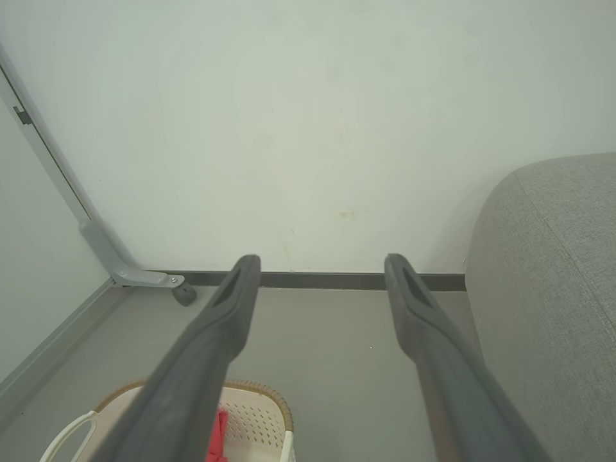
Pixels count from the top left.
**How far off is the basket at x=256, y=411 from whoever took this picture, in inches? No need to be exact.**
It's 17 inches away.

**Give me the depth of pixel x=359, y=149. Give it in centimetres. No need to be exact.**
Maybe 55 centimetres.

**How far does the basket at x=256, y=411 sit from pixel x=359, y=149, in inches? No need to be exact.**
approx 18 inches

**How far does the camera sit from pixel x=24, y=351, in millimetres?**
That's 622 millimetres.

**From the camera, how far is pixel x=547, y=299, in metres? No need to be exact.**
Maybe 0.26 metres.

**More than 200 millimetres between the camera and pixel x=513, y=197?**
yes

